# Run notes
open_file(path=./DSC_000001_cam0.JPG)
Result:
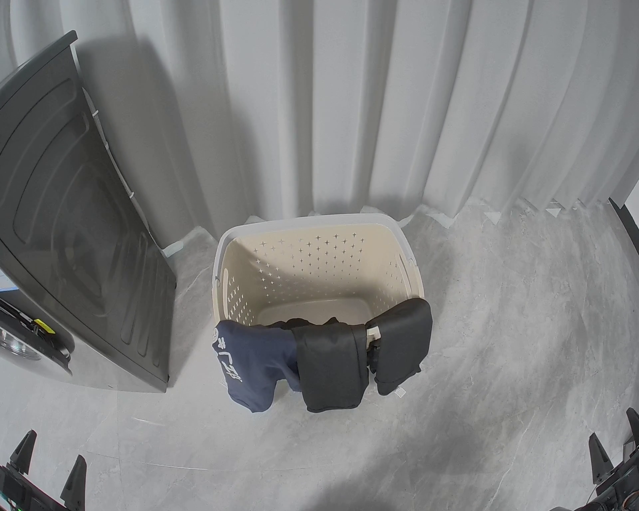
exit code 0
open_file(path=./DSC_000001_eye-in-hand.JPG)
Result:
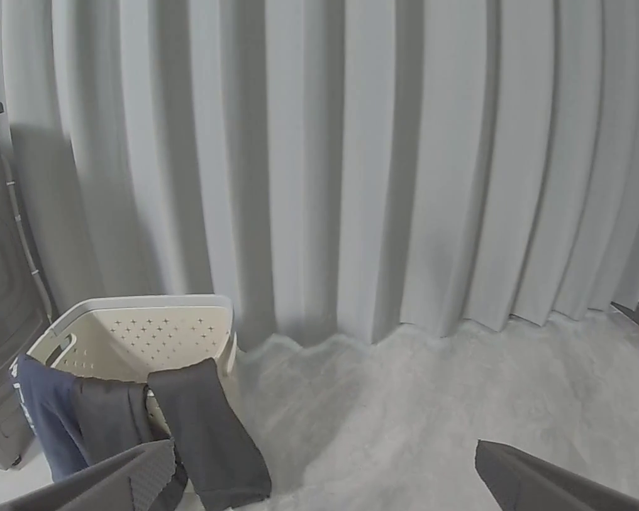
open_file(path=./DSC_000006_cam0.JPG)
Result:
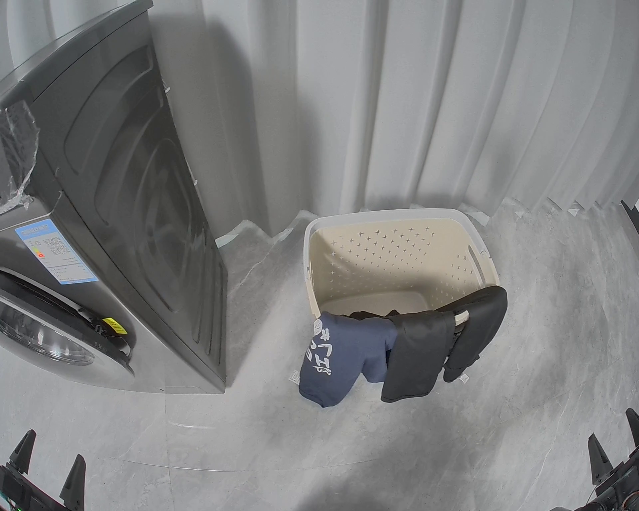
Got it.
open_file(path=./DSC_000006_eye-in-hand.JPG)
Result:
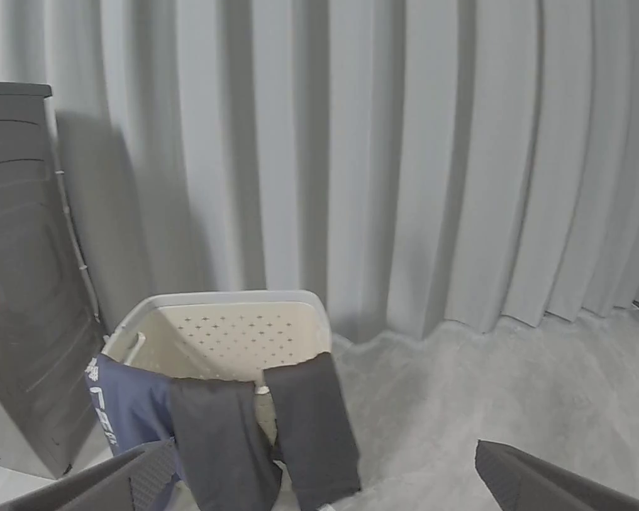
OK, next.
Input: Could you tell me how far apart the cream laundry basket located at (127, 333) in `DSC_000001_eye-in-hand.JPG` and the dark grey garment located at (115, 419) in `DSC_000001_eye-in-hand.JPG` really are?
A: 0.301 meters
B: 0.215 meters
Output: A
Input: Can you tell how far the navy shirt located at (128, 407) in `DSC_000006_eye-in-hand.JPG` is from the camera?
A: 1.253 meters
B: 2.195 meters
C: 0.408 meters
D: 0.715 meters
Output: C
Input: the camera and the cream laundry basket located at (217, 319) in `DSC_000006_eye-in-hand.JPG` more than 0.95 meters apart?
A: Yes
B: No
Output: B
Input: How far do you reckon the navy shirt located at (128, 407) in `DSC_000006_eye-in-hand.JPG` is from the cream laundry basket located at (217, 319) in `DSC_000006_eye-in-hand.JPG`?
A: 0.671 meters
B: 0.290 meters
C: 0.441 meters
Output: B
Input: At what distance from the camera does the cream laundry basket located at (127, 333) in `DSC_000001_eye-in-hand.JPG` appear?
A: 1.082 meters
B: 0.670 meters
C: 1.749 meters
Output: B
